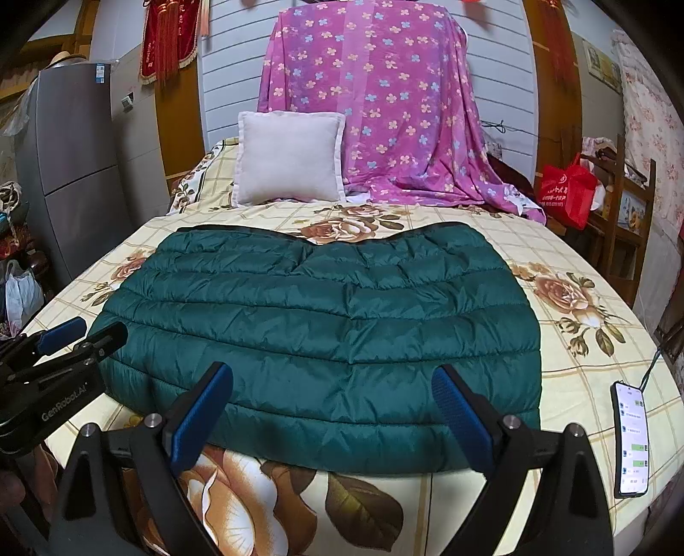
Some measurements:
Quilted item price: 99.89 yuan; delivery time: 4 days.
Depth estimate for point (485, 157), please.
0.78 m.
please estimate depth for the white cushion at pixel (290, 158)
0.83 m.
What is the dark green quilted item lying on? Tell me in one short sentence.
It is lying on a bed with a cream floral cover.
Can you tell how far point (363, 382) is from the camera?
0.16 m.
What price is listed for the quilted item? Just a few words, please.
99.89 yuan
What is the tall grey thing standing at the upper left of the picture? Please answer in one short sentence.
It is a refrigerator.
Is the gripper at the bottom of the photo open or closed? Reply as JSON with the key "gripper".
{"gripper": "open"}
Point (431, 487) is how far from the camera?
0.15 m.
